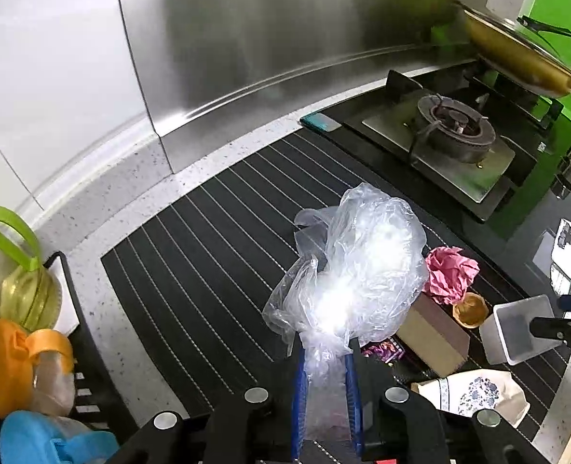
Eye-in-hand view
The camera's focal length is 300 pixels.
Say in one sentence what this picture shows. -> A gripper reaches a crumpled clear plastic bag on a dark striped surface beside a gas stove, with other small items scattered nearby.
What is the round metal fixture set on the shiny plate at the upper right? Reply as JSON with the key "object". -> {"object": "gas stove burner"}
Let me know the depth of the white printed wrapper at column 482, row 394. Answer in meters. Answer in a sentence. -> From the lens, the white printed wrapper at column 482, row 394 is about 0.170 meters away.
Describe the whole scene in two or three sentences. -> A kitchen counter with a speckled edge has a dark striped surface next to a gas stove, with metal and pale panels behind it. A gripper at the bottom is at a crumpled clear plastic bag, and several small items lie to the right of it. Colourful containers in green, orange and blue stand along the left edge.
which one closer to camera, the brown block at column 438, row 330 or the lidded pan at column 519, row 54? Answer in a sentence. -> Checking the brown block at column 438, row 330 against the lidded pan at column 519, row 54, the one with less depth is the brown block.
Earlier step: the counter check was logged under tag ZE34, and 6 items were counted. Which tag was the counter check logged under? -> Tag ZE34
